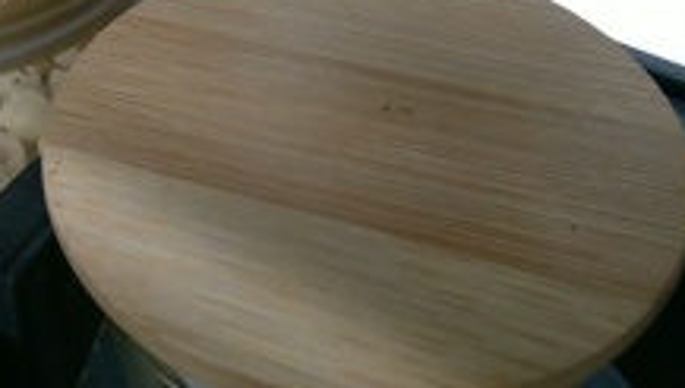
camera depth of the green-bean jar at (355, 231)	2.7 in
pixel (538, 329) distance to camera	2.5 in
depth at pixel (658, 351)	3.5 in
